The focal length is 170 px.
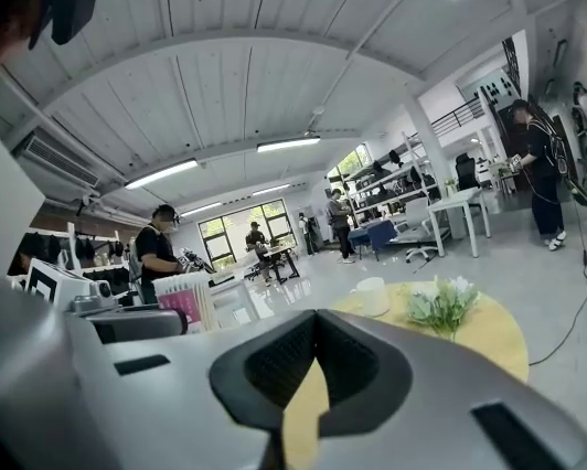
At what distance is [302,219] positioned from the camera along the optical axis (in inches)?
198.12

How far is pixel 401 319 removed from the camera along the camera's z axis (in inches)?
13.96

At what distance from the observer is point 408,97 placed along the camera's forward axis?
1.968m

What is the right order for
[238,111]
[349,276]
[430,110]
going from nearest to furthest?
[238,111] → [349,276] → [430,110]

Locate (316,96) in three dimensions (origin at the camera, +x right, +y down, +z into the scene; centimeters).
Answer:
(28.4, -212.2, 208.4)

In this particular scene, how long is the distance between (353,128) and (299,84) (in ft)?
6.701

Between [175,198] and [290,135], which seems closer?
[290,135]

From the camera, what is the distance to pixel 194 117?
72.45 inches

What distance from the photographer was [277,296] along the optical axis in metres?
3.058

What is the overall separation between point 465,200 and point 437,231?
24.09 inches

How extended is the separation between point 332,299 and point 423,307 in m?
2.004

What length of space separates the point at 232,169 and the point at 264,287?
9.381 feet

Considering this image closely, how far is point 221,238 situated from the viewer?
4.871 m

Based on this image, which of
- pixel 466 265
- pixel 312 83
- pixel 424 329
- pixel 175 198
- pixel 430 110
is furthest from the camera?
pixel 430 110

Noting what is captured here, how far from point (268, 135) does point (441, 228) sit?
11.936 ft

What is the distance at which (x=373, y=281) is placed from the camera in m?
0.454

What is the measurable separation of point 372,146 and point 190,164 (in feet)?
26.709

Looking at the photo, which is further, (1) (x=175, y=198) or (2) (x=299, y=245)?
(2) (x=299, y=245)

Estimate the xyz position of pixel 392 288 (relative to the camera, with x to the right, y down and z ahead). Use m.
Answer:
(0.353, 0.199, 0.524)

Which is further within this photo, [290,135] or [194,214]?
[194,214]

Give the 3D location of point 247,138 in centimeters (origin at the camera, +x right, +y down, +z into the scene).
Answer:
(-86.0, -172.0, 273.6)

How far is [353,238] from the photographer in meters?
3.243

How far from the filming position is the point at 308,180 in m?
5.362
